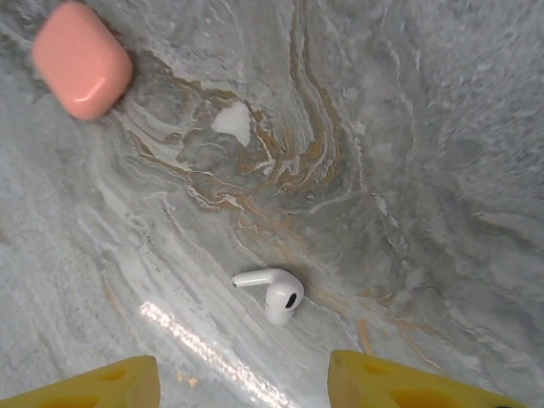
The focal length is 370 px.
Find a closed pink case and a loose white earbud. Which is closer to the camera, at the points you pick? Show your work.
Closed pink case: at (81, 59), depth ≈ 18.6 cm
Loose white earbud: at (272, 289), depth ≈ 15.5 cm
Depths: 15.5 < 18.6
Answer: loose white earbud
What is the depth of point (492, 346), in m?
0.137
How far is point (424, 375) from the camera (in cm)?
7.6
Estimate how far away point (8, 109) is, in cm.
23.4
